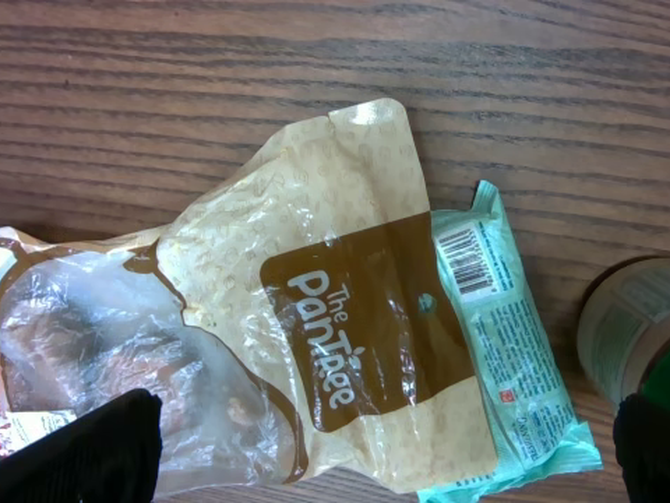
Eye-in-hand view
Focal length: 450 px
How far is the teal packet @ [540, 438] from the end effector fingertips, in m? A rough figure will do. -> roughly 0.11 m
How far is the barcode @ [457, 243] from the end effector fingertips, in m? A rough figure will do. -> roughly 0.09 m
